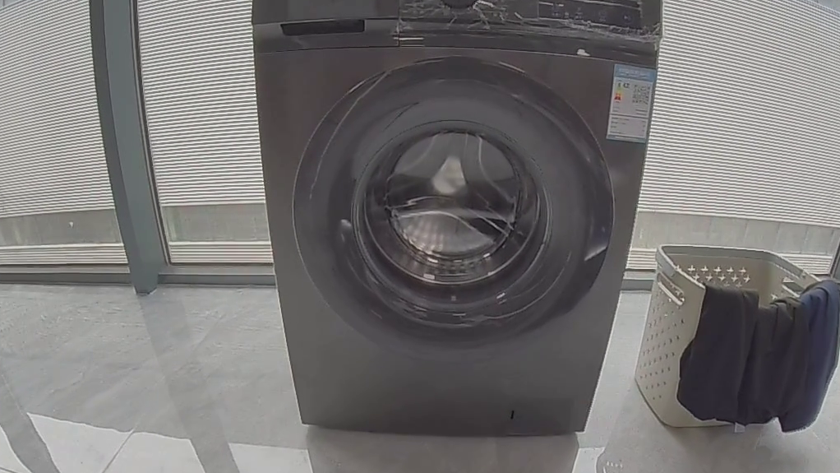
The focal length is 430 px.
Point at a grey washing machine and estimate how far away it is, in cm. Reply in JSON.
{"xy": [454, 118], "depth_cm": 58.4}
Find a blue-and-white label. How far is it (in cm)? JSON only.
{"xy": [634, 82], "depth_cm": 54.7}
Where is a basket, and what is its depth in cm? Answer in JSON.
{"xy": [739, 271], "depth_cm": 93.5}
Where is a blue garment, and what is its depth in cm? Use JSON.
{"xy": [821, 302], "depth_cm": 68.0}
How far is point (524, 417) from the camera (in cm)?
81.8
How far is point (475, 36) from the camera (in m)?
0.527
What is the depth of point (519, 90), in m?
0.562
